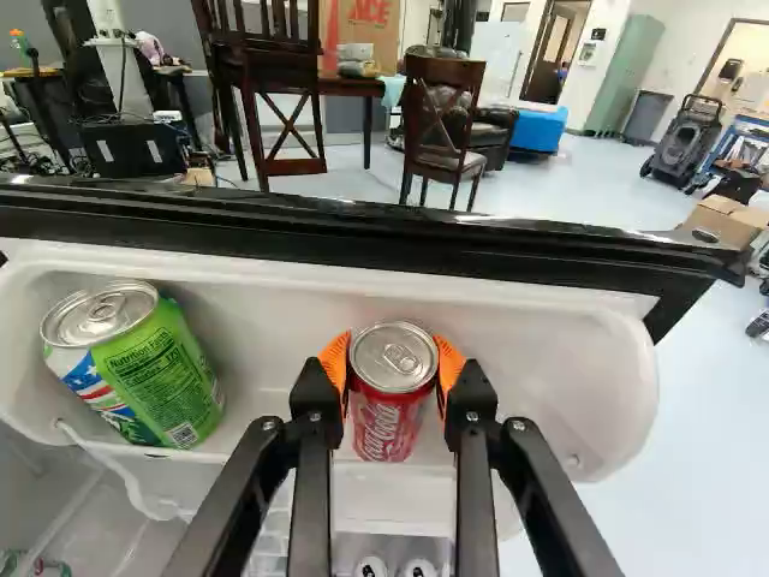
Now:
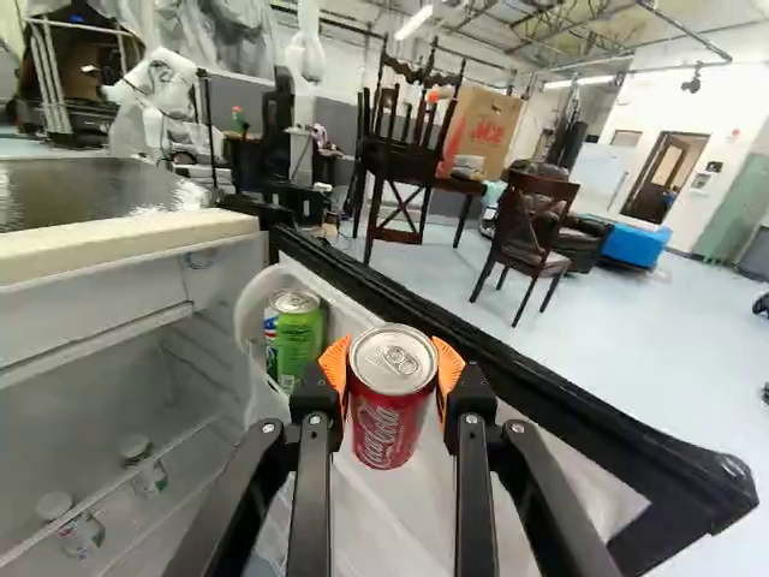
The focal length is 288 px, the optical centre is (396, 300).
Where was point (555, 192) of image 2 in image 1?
[460, 77]
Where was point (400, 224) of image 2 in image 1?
[295, 151]
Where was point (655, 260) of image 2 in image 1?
[557, 142]
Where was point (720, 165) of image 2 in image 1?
[603, 31]
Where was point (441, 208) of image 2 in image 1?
[339, 123]
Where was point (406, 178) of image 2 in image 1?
[282, 86]
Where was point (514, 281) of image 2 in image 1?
[436, 193]
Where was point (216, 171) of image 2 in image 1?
[13, 129]
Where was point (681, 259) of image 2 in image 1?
[577, 137]
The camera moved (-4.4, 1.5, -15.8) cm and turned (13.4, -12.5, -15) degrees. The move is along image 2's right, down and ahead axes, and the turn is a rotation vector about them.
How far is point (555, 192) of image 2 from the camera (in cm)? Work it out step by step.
In image 1: (460, 77)
Lens distortion: small
Corrected for the turn = (460, 77) rotated by (-13.4, 12.5, 15) degrees = (563, 185)
Parallax in x = 563 - 555 = 8 px, too small to triangulate
Depth ≈ 153.7 cm
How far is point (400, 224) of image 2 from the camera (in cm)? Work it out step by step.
In image 1: (295, 151)
Lens distortion: small
Corrected for the turn = (295, 151) rotated by (-13.4, 12.5, 15) degrees = (395, 221)
Parallax in x = 395 - 400 = -5 px, too small to triangulate
Depth ≈ 335.8 cm
